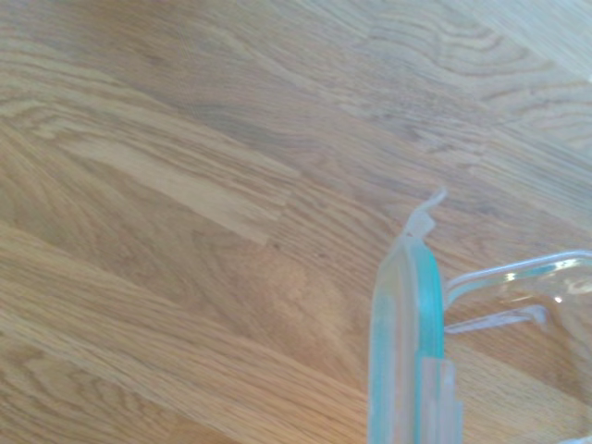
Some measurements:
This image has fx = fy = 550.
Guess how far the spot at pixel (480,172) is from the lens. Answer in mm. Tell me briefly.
About 359 millimetres.
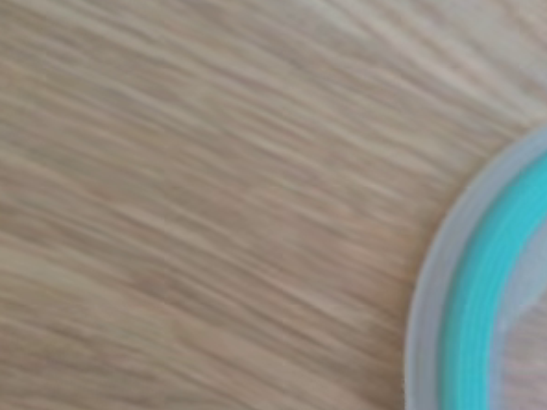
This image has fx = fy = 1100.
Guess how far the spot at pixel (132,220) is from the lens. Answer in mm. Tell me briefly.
About 140 millimetres.
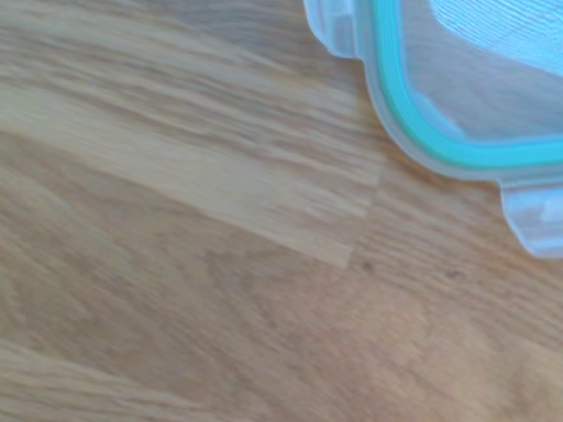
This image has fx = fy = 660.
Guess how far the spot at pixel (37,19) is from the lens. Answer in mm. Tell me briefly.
About 193 millimetres.
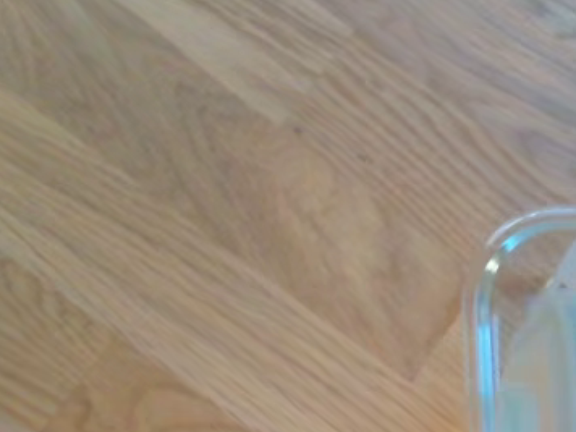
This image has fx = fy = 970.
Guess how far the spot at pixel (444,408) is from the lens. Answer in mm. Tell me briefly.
About 369 millimetres.
